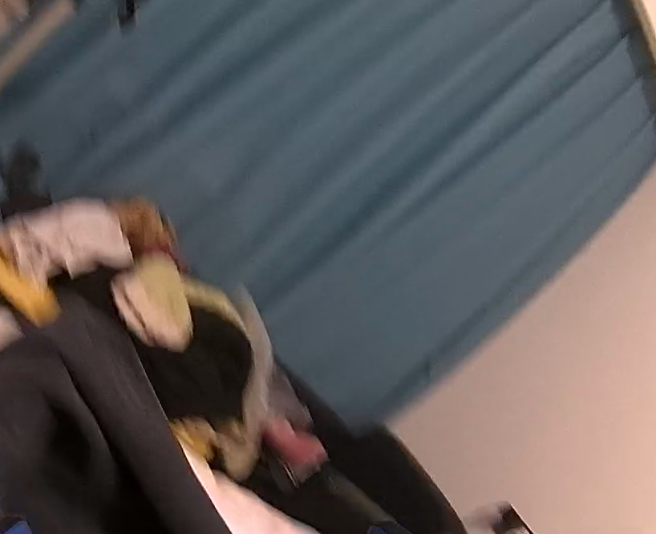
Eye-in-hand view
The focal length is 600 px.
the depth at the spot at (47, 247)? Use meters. About 1.019 m.
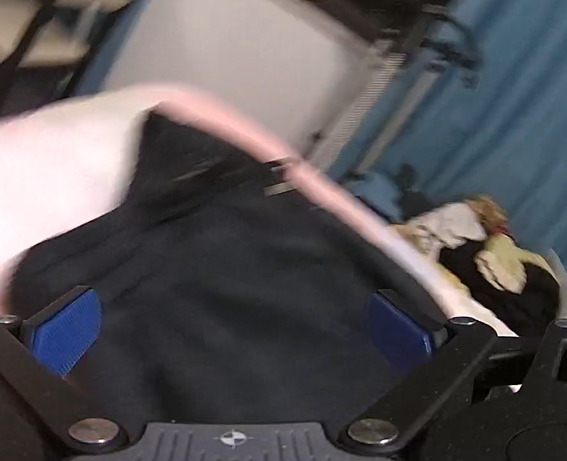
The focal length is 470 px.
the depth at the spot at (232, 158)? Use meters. About 0.470 m.
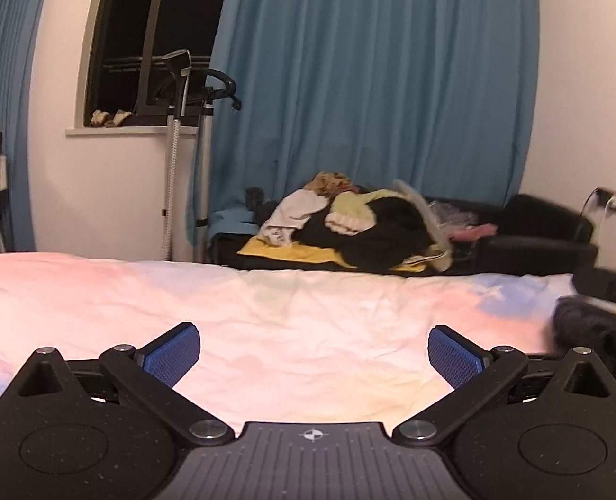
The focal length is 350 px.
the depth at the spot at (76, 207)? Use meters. About 1.494 m.
